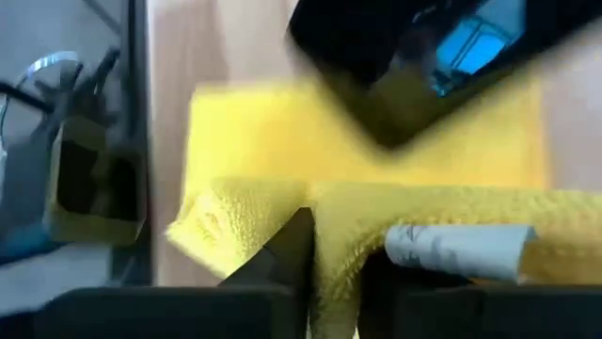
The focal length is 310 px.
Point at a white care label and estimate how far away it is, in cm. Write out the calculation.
Pixel: (460, 250)
Edges: (387, 253), (521, 253)
Size in the image = 521 − 387 = 134 px
Actual size ≈ 2.5 cm
Distance = focal length × actual size / size in the image = 310 × 2.5 / 134 = 5.8 cm
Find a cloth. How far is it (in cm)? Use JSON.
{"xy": [377, 226], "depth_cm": 7.7}
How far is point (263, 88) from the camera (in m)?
0.17
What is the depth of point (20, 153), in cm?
12.0
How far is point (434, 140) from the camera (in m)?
0.13
